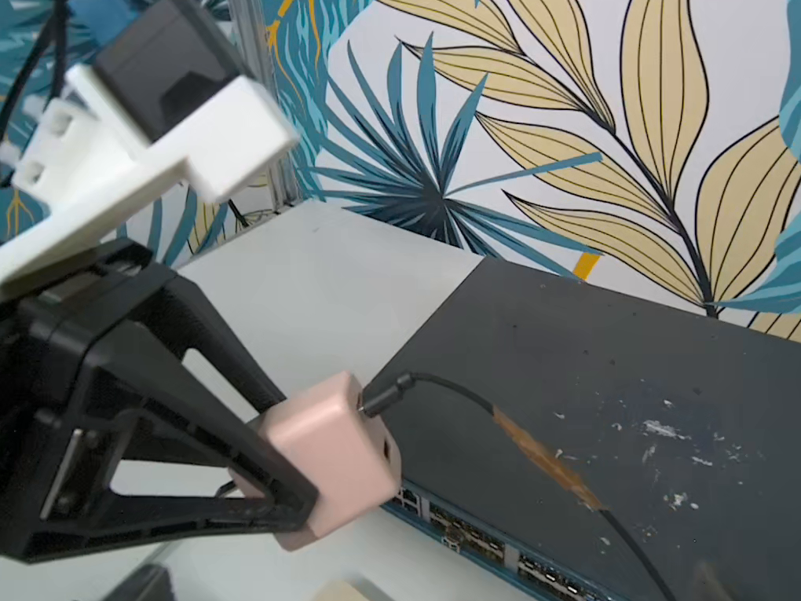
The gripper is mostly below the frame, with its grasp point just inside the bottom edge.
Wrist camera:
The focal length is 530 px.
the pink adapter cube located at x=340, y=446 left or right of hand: Left.
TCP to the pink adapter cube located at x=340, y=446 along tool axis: 71 mm.
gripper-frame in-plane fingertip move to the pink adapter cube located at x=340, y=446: Left by 30 mm, then down by 33 mm.
